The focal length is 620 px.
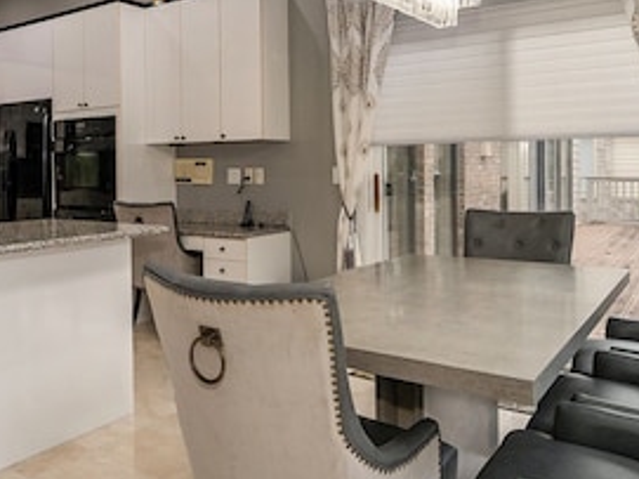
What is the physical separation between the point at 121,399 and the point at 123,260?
66 cm

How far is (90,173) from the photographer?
14.3 feet

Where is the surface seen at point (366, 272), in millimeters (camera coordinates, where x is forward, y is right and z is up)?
(2674, 169, -122)

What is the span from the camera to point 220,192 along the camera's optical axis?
4547 millimetres

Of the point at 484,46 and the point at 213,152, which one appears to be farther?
the point at 213,152

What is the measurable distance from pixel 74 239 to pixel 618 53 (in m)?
2.77

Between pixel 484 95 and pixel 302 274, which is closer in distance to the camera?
pixel 484 95

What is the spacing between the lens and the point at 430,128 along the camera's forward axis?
3.81 metres

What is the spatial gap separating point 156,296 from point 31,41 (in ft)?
13.5

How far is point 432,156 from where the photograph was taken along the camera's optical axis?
397 cm

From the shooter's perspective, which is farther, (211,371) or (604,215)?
(604,215)

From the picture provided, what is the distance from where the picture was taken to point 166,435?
2.81 meters

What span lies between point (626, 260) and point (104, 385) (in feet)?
8.88

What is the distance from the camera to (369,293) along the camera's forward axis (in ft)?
7.39

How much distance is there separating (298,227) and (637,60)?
215 centimetres

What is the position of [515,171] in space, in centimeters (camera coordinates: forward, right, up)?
(368, 105, 41)

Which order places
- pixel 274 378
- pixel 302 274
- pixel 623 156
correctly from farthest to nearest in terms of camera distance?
pixel 302 274, pixel 623 156, pixel 274 378

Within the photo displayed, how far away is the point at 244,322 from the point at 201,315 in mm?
101

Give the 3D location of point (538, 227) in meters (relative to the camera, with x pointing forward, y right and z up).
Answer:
(3.29, 1.04, 0.08)

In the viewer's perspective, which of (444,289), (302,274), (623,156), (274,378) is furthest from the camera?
(302,274)

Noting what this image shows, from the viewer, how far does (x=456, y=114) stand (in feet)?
12.2

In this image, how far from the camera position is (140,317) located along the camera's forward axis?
15.5ft

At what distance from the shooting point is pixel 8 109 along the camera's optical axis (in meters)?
4.75
